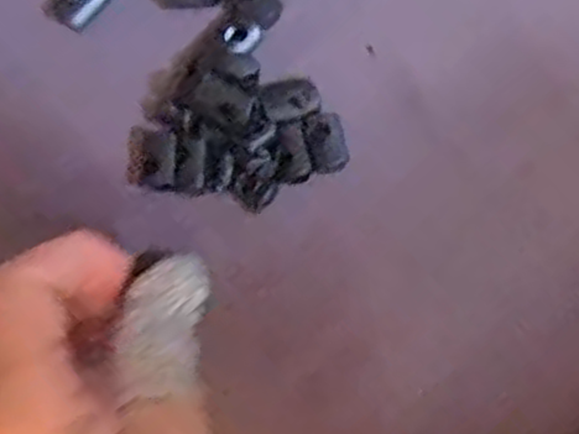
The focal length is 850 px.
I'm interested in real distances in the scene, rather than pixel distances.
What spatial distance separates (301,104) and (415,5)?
0.195 ft

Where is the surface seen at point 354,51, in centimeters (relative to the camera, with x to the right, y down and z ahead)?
(2.4, -6.1, 31.3)

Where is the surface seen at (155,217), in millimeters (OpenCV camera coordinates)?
(-46, 0, 306)

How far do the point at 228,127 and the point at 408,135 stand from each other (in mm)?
65

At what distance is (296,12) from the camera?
318 mm

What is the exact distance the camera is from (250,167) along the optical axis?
0.301 meters

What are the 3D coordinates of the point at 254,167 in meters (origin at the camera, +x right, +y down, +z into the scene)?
(-0.012, -0.017, 0.301)

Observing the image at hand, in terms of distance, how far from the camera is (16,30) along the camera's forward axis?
1.095ft

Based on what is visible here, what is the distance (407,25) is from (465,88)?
0.032 meters

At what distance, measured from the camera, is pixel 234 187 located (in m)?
0.302

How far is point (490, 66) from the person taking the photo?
31.3cm

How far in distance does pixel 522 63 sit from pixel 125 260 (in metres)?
0.161

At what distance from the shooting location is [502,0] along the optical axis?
31.6 centimetres

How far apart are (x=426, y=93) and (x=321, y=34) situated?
44mm

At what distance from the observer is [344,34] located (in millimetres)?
315

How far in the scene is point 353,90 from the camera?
310 mm

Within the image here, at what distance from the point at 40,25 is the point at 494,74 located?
0.170 meters

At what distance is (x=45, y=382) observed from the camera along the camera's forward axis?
0.743ft
